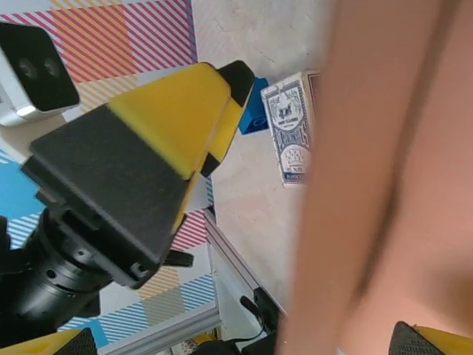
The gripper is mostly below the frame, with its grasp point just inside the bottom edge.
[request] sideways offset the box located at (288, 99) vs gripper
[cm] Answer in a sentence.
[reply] Lining my fingers up with the box located at (288, 99) takes a sideways move of 3.8 centimetres right.
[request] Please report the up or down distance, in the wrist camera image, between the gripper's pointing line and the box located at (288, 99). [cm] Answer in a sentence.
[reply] On the wrist cam picture, the box located at (288, 99) is away from where the fingers aim, vertically, by 3.2 centimetres up.
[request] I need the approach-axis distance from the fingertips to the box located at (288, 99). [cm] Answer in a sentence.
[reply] The fingertips would draw level with the box located at (288, 99) after a forward move of 22.2 centimetres.
